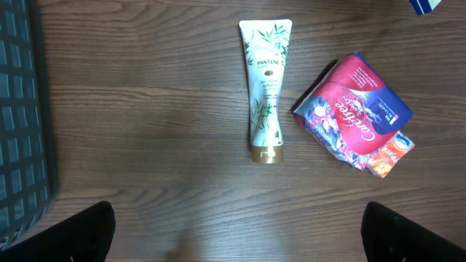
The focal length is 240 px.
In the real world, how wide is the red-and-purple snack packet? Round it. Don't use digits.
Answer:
Twelve centimetres
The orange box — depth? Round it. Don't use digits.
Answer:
Thirty-six centimetres
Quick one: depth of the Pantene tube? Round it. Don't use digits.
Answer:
Thirty-four centimetres
